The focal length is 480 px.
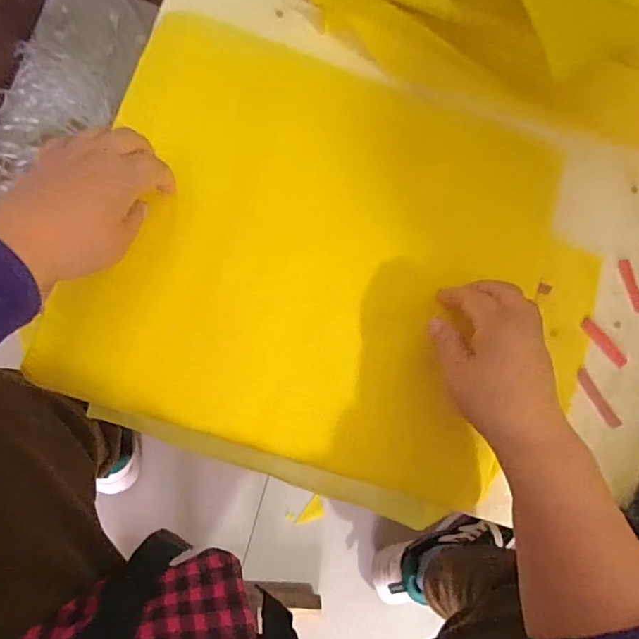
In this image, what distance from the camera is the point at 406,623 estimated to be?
720 mm

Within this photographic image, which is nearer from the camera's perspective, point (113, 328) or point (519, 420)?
point (519, 420)

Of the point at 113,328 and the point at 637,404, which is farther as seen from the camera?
the point at 637,404

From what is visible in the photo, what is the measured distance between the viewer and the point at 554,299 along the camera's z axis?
1.430 ft

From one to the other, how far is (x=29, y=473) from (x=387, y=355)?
0.925 feet

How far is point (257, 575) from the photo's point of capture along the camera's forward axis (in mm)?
702

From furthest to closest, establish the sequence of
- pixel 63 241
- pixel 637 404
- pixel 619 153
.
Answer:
pixel 619 153 > pixel 637 404 > pixel 63 241

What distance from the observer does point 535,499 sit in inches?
11.42

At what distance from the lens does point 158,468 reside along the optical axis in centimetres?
71.5

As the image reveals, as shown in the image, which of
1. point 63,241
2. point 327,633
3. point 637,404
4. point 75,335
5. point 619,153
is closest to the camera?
point 63,241

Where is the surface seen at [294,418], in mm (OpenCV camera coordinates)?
(-22, 79, 365)

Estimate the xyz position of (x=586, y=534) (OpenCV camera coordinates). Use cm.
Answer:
(14.4, 12.0, 26.8)

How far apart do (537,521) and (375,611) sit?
561mm

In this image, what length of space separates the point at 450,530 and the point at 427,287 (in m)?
0.506

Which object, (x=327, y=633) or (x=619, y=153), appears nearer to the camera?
(x=619, y=153)

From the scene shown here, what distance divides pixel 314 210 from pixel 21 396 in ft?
0.846

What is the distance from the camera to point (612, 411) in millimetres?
427

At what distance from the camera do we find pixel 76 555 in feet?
1.039

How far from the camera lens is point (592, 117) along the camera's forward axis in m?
0.482

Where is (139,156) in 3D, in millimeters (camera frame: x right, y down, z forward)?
(-124, -106, 334)

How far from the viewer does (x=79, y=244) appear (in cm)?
29.1

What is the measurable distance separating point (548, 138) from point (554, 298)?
145 mm

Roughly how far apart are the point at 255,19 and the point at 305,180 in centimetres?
16.0
